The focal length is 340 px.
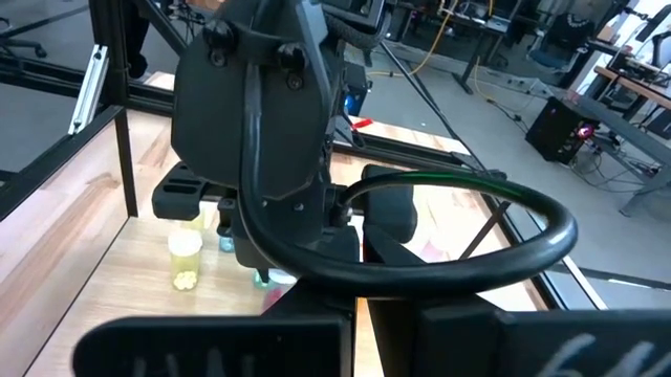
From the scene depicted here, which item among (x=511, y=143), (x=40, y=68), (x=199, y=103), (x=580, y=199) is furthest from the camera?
(x=511, y=143)

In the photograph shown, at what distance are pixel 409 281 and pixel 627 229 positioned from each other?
3.138 meters

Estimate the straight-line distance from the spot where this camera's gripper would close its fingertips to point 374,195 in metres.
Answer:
0.134

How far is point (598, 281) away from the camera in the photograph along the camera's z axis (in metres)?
1.844

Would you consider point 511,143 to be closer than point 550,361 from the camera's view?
No

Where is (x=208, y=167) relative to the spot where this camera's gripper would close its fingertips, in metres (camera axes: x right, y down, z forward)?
(-0.059, -0.026, 0.023)

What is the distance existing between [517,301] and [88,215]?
58.3 cm

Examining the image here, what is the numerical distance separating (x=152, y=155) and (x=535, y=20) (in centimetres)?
451.1

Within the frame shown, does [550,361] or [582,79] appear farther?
[582,79]

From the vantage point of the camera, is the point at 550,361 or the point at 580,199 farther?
the point at 580,199

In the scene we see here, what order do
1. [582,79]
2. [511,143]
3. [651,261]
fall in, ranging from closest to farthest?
1. [651,261]
2. [511,143]
3. [582,79]

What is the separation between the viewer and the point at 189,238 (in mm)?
297

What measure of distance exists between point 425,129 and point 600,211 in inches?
56.10

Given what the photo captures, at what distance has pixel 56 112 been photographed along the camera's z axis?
188.0 centimetres

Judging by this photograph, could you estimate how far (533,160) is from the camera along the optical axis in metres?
2.921

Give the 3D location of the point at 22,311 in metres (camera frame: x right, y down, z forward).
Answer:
(-0.286, 0.117, 0.313)

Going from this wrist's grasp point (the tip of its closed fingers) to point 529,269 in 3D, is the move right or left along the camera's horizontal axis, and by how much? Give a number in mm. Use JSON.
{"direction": "right", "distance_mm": 31}

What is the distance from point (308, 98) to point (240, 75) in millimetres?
25

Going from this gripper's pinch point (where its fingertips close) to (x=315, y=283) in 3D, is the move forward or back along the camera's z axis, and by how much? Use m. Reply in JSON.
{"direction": "back", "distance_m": 0.041}

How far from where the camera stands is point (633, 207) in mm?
2572

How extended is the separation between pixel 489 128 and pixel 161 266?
3440 millimetres

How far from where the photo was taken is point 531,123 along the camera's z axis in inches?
142.38

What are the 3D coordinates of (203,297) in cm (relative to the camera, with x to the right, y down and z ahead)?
(-12.2, 10.7, 32.3)

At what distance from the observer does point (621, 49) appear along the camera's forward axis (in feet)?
10.349

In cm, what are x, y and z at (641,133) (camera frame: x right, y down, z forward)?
(231.9, -39.1, 253.0)

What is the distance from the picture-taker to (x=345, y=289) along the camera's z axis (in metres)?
0.066

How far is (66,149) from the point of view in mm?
237
